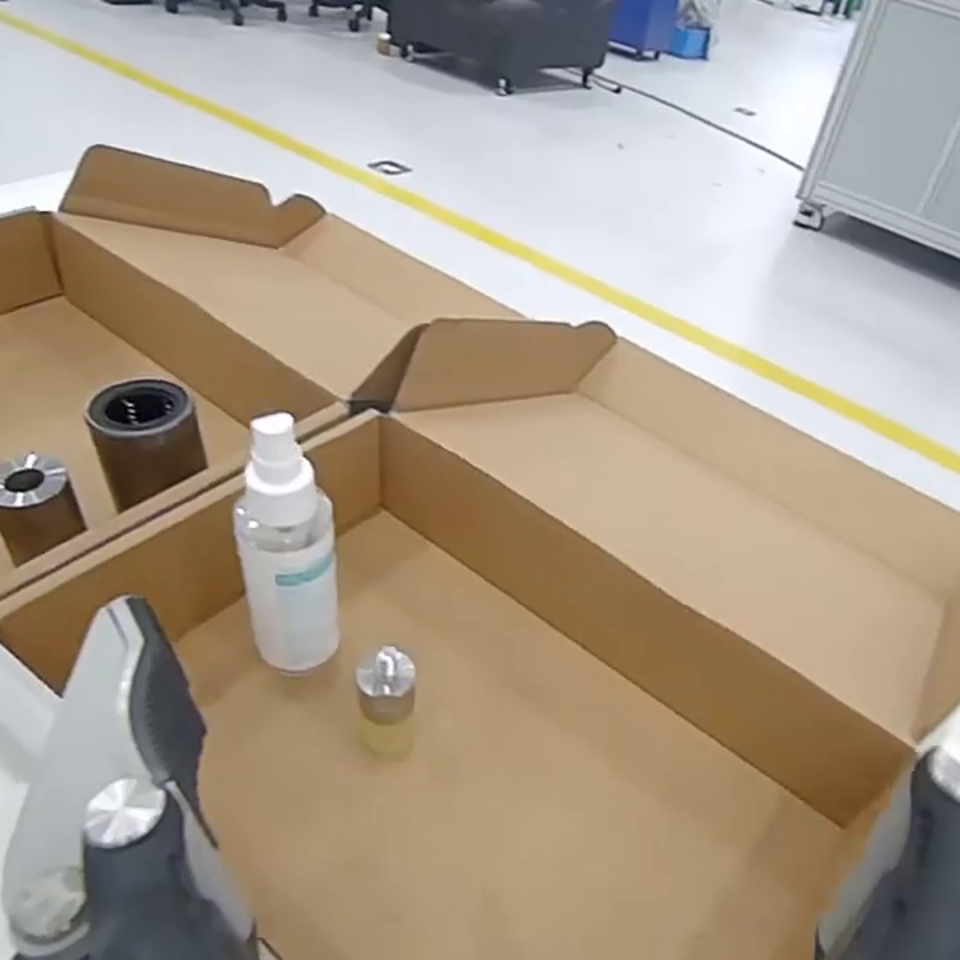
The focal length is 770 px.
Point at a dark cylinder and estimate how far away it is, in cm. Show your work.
Pixel: (144, 439)
Endpoints: (99, 455), (197, 417)
Size in the image = sqrt((197 - 99)**2 + (455 - 417)**2) = 105 px
Actual size ~ 5.0 cm
Distance = focal length * actual size / size in the image = 770 * 5.0 / 105 = 36.7 cm
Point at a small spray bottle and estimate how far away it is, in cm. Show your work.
Pixel: (288, 568)
Endpoints: (237, 549), (334, 538)
Size in the image = sqrt((334 - 237)**2 + (549 - 538)**2) = 98 px
Actual size ~ 3.9 cm
Distance = focal length * actual size / size in the image = 770 * 3.9 / 98 = 30.6 cm
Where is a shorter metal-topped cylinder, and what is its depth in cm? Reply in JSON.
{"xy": [28, 508], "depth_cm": 35.8}
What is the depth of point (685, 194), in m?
2.564
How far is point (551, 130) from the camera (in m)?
2.824
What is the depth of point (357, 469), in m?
0.429
